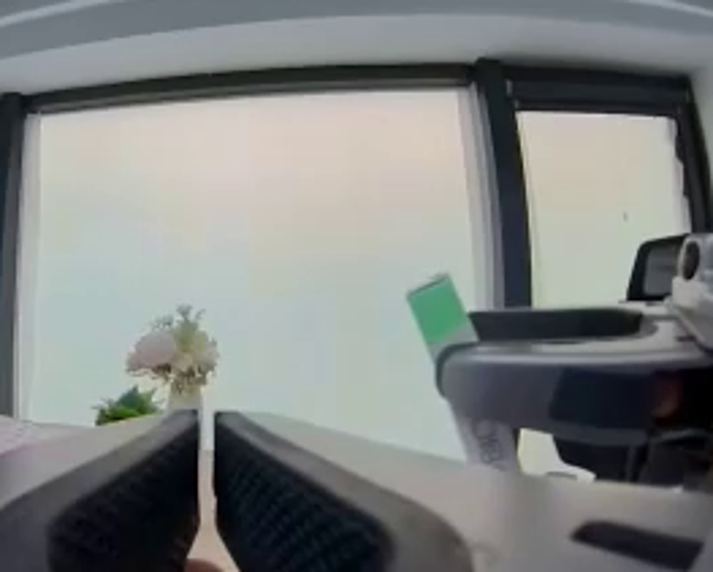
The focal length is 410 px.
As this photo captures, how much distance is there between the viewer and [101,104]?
112.7 cm

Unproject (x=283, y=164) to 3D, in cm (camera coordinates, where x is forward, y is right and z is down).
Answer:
(126.0, -22.0, -38.7)

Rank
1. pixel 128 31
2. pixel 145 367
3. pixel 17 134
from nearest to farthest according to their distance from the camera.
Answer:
pixel 145 367 < pixel 128 31 < pixel 17 134

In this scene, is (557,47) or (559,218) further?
(559,218)

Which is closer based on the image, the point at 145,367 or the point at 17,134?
the point at 145,367

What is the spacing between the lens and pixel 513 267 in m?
1.313

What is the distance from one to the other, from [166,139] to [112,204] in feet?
0.975

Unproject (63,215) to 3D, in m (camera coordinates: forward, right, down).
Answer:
(1.162, -1.003, -0.223)

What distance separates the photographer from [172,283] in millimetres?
1228

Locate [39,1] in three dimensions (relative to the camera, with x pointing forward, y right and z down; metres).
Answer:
(0.783, -0.899, -0.859)

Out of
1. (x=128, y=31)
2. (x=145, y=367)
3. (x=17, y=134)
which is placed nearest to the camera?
(x=145, y=367)

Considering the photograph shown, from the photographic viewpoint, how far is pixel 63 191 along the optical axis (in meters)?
1.155

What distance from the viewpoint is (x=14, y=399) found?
114.2cm

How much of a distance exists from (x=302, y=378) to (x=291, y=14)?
1060 millimetres

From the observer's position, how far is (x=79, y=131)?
1.148 meters

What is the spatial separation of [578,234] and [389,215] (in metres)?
0.654

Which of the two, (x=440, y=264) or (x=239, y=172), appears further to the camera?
(x=440, y=264)

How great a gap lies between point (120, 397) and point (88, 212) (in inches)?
30.52

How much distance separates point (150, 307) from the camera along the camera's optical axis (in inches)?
48.09

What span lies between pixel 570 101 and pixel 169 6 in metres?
1.329

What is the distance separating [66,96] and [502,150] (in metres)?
1.501

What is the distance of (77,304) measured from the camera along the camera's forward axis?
1190mm

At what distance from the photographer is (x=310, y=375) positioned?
4.286 feet
